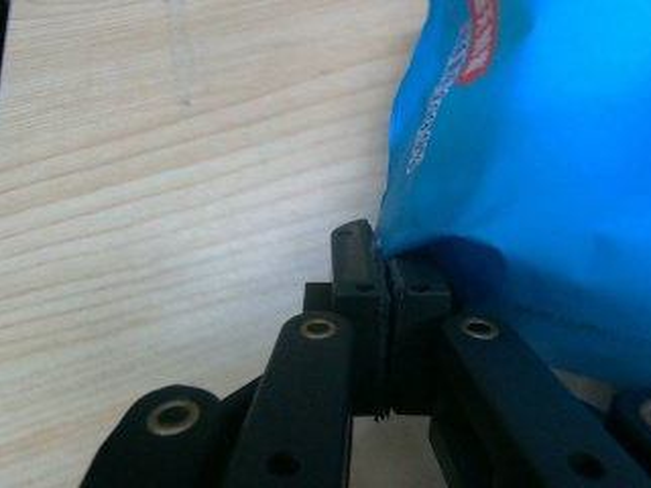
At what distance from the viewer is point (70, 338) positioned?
136 mm

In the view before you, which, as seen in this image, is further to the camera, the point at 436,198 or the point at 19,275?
the point at 19,275

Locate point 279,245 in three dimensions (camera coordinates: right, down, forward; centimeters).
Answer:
(-1.4, 0.0, 13.9)

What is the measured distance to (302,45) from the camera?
17.4 cm

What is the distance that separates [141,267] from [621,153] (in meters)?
0.13

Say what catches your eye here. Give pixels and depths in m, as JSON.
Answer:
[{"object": "blue wipes pack", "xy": [590, 173], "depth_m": 0.072}]

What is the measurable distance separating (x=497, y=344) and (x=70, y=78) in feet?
0.65

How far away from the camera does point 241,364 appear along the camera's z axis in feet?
0.41

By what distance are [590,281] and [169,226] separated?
123 millimetres

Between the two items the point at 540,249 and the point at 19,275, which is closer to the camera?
the point at 540,249

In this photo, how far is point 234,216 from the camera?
0.15m

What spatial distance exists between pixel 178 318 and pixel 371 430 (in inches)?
2.56

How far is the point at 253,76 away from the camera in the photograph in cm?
17.1

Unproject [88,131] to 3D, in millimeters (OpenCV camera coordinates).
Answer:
(-92, -44, 171)

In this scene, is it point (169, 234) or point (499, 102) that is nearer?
point (499, 102)

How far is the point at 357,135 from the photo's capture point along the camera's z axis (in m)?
0.15

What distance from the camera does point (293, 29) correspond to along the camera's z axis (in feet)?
0.59

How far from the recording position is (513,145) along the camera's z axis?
0.07 m
